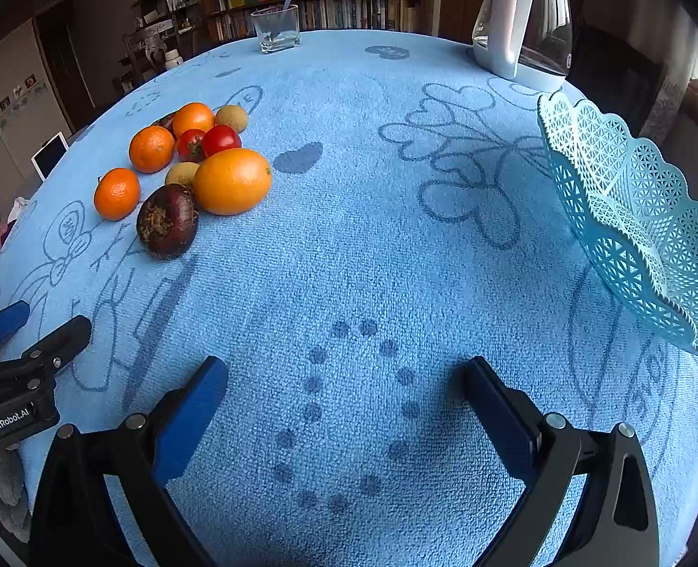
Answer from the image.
[request] Depth of the surface at (375, 92) from the viewer? Roughly is fine. Reply in plain English.
[reply] About 0.22 m.
[request] What is the distance between the camera and the surface at (456, 463)? Roughly is fine. Reply in plain English.
[reply] Looks like 0.09 m.
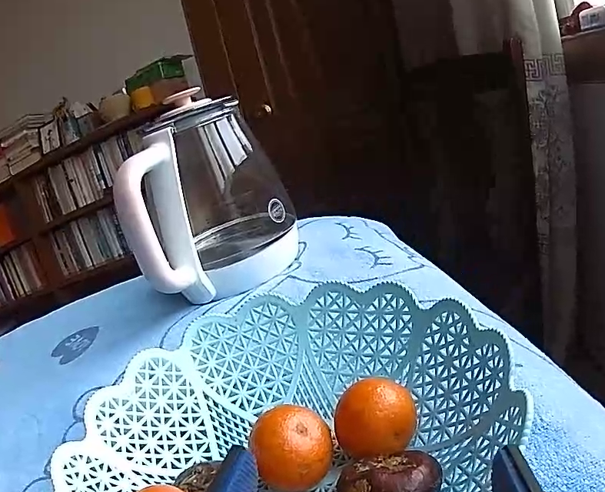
[request] Depth of the surface at (277, 266) from the viewer? Roughly is fine. Reply in plain English.
[reply] About 0.47 m.
[request] What is the distance between the camera and the surface at (590, 239)? Roughly is fine. Reply in plain English.
[reply] Looks like 0.92 m.
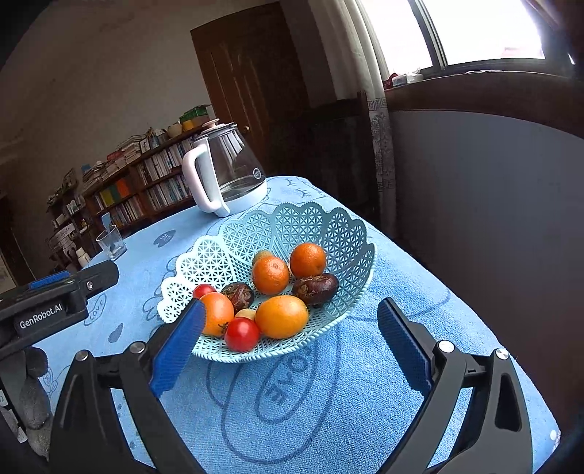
[request] Depth of the surface at (479, 264) from the viewer? Roughly is fine. Reply in plain English.
[reply] About 0.53 m.
[request] What is the distance between the camera and the surface at (294, 309)? Roughly is fine. Reply in plain English.
[reply] Looks like 0.17 m.
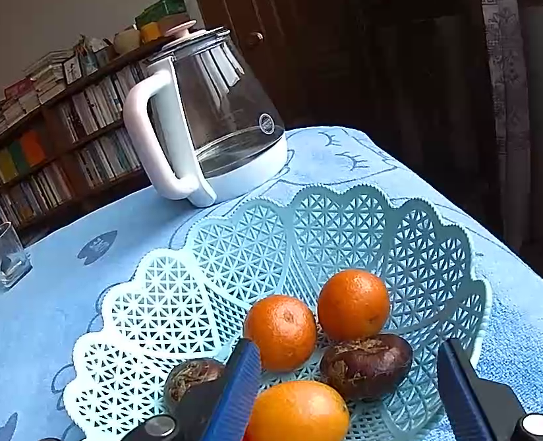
[request] Depth of the surface at (259, 347) from the viewer? Roughly is fine. Reply in plain English.
[reply] About 0.19 m.
[request] What is the distance between the camera and the surface at (35, 267)? Roughly is fine. Reply in plain English.
[reply] Looks like 0.52 m.
